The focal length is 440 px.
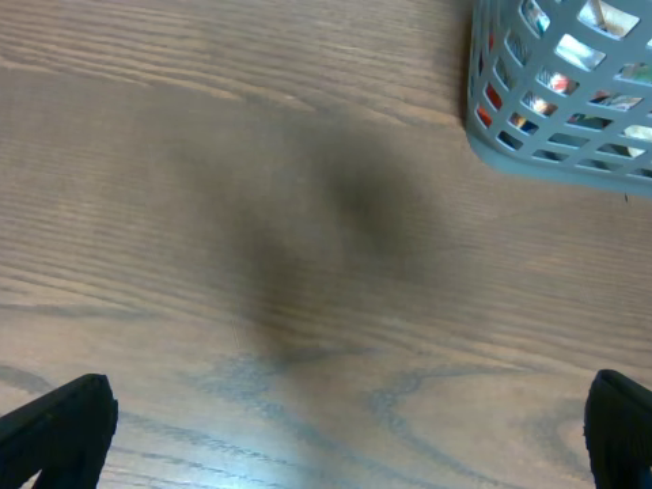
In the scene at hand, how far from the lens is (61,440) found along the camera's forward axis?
7.8cm

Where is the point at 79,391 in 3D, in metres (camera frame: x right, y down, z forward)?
(-0.048, 0.029, 0.085)

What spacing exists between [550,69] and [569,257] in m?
0.157

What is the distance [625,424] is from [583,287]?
28.1cm

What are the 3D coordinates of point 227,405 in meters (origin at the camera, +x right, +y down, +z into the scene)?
(-0.064, 0.105, 0.285)

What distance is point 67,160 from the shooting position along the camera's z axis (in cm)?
33.3

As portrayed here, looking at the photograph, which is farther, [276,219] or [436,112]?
[436,112]

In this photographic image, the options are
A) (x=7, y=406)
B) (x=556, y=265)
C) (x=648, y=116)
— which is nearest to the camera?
(x=648, y=116)

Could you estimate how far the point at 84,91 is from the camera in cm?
35.4

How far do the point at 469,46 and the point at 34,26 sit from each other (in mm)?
378

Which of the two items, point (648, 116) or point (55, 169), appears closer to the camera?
point (648, 116)

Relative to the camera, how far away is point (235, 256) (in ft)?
1.042

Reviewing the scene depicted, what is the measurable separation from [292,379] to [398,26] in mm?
315

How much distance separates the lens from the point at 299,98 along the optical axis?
0.364 metres

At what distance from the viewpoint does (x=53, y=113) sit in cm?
34.6

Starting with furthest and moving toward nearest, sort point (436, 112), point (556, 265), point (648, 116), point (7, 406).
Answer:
point (436, 112) > point (556, 265) > point (7, 406) > point (648, 116)

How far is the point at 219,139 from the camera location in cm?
34.7

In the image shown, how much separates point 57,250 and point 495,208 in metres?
0.325

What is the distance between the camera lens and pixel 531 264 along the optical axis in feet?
1.078

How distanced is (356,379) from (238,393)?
0.258 ft

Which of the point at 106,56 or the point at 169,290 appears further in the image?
the point at 106,56

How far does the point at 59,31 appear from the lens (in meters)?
0.373

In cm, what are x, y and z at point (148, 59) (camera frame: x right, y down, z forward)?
(-14.9, -15.6, 36.9)
